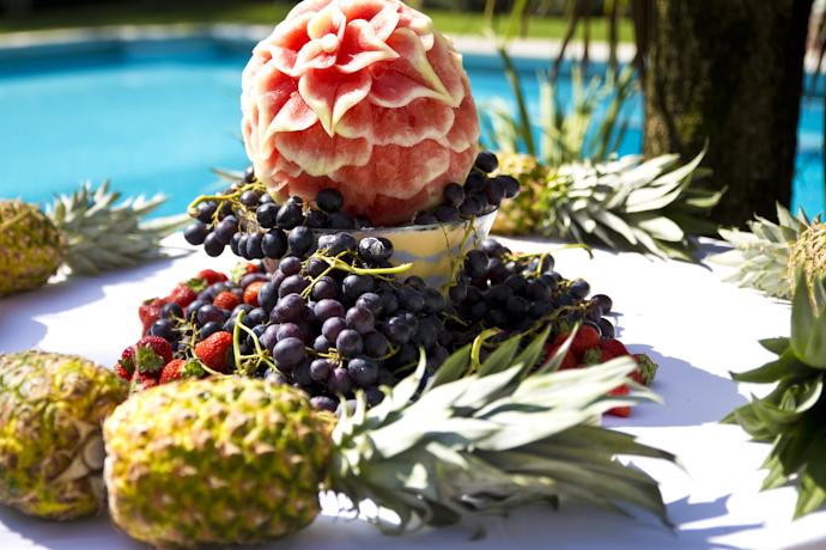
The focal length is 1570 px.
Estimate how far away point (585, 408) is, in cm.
95.2
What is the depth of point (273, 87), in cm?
121.4
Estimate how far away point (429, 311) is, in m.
1.137
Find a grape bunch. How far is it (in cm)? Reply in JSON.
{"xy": [325, 214], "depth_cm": 120.4}
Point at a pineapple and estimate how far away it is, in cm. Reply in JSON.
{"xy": [65, 234], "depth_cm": 155.1}
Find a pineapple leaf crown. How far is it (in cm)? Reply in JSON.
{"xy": [493, 440], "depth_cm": 94.0}
